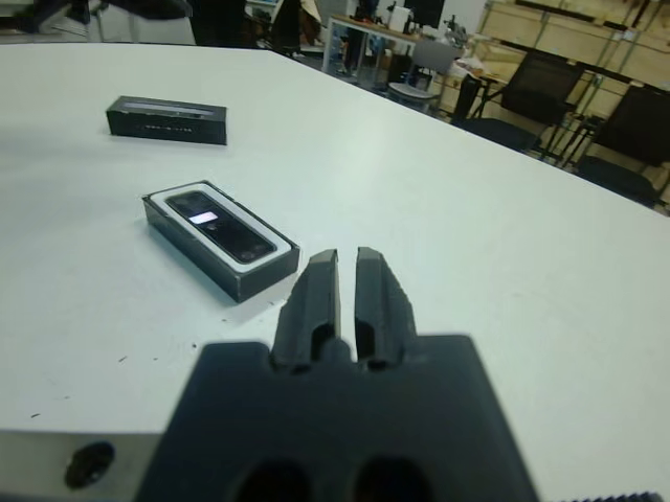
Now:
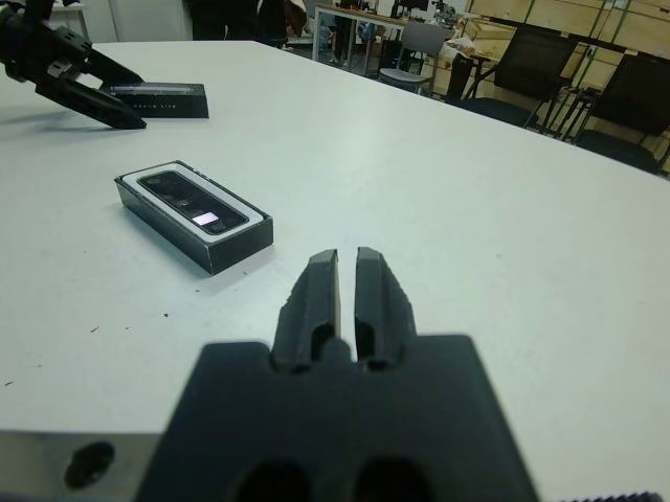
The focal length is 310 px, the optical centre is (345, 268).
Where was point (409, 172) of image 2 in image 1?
[427, 200]
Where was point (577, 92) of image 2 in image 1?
[581, 119]
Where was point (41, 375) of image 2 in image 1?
[68, 408]
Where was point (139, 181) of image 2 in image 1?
[167, 201]
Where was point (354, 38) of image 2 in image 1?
[365, 49]
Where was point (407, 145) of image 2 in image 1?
[424, 171]
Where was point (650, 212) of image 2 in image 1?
[658, 254]
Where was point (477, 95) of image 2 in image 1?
[483, 115]
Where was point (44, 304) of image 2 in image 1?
[69, 328]
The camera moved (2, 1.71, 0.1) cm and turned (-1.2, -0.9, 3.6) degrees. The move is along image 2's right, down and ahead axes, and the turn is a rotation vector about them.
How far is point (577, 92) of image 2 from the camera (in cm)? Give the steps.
Same point in image 1: (581, 119)
Lens distortion: small
Without the rotation = (581, 119) rotated by (1.2, 0.9, -3.6) degrees = (581, 94)
Parallax in x = 581 - 577 = 4 px, too small to triangulate
Estimated depth: about 201.9 cm
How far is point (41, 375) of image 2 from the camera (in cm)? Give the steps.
Same point in image 1: (68, 408)
Lens distortion: too large to triangulate
Estimated depth: about 13.1 cm
